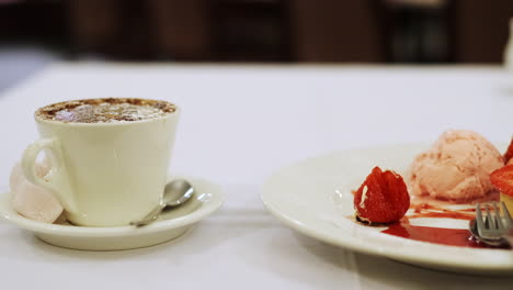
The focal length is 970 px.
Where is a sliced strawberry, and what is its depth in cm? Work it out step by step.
Location: (382, 198)
Endpoints: (357, 216), (402, 180)
Size in pixels = √((402 - 357)² + (216 - 180)²) = 58 px
True size ≈ 3.5 cm
Depth = focal length · true size / size in pixels = 970 · 3.5 / 58 = 58.5 cm
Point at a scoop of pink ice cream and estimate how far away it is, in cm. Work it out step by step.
Location: (455, 167)
Endpoints: (410, 182), (499, 153)
Size in pixels = √((499 - 410)² + (182 - 153)²) = 94 px
True size ≈ 6.5 cm
Depth = focal length · true size / size in pixels = 970 · 6.5 / 94 = 67.1 cm
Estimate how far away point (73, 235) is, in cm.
56.7
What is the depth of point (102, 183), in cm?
58.9
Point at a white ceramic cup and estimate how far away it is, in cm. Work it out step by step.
Location: (104, 166)
Endpoints: (24, 170), (169, 163)
Size in pixels = √((169 - 24)² + (170 - 163)²) = 145 px
True size ≈ 8.8 cm
Depth = focal length · true size / size in pixels = 970 · 8.8 / 145 = 58.9 cm
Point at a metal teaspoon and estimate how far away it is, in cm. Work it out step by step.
Location: (169, 200)
Endpoints: (136, 226), (189, 182)
Size in pixels = √((189 - 136)² + (226 - 182)²) = 69 px
True size ≈ 4.5 cm
Depth = focal length · true size / size in pixels = 970 · 4.5 / 69 = 63.3 cm
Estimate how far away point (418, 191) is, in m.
0.673
